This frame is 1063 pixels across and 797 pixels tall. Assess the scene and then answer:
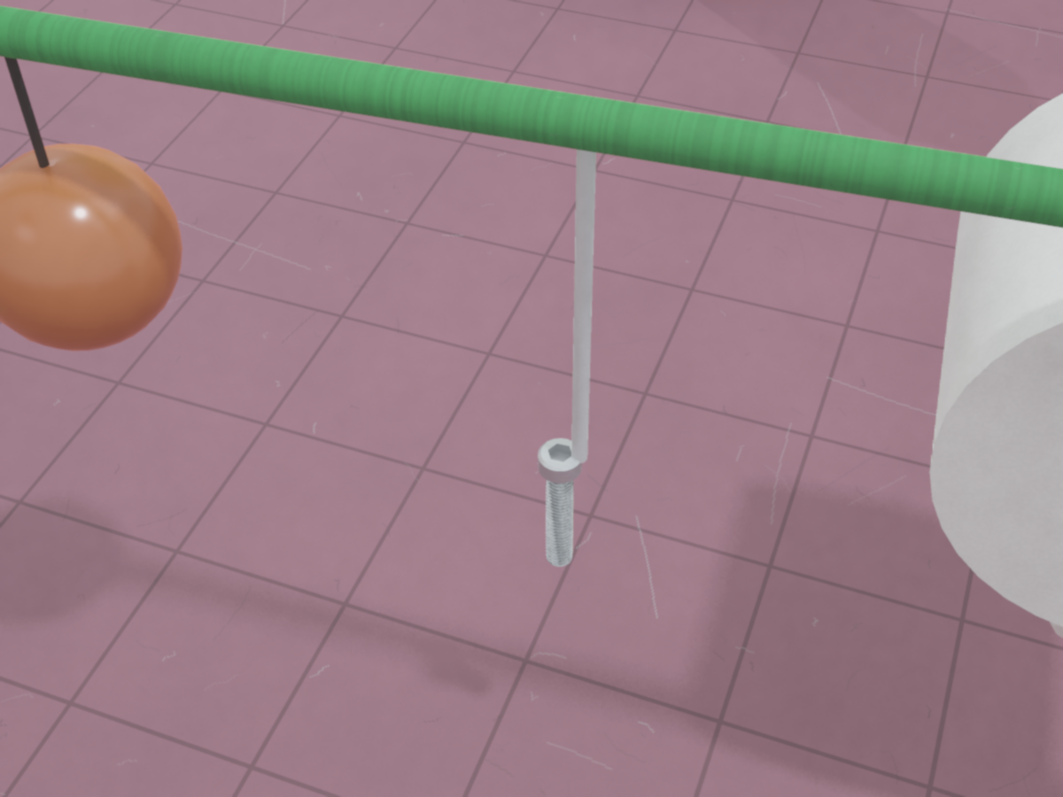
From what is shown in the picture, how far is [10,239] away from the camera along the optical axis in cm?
26.8

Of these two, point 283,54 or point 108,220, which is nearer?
point 283,54

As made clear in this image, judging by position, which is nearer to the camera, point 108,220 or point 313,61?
point 313,61

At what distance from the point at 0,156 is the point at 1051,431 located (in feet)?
1.424

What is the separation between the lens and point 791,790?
1.142 feet

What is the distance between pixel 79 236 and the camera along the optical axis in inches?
10.58

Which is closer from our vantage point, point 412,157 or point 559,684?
point 559,684

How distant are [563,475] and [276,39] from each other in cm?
37.7

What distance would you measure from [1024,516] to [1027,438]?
0.019 meters

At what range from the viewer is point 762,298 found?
0.479 meters

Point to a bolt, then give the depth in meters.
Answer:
[559, 498], 0.295 meters

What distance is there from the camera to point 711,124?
0.728ft

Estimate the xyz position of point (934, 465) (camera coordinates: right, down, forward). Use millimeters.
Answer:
(75, 12, 258)

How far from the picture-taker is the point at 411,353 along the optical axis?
0.461 metres

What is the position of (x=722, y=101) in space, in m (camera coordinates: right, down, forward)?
(0.078, -0.121, 0.564)

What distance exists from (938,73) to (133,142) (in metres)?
0.330

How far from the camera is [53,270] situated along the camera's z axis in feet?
0.881

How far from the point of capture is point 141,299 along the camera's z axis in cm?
28.0
